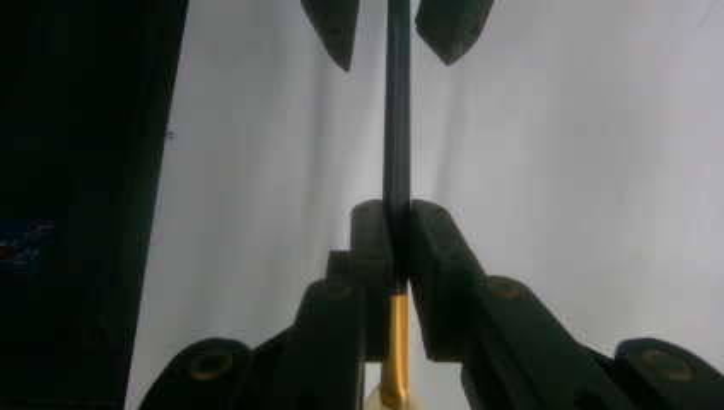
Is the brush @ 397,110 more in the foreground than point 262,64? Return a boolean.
True

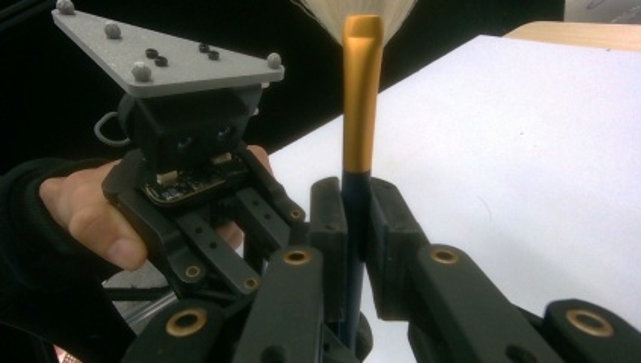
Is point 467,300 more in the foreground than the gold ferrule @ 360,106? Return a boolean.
True

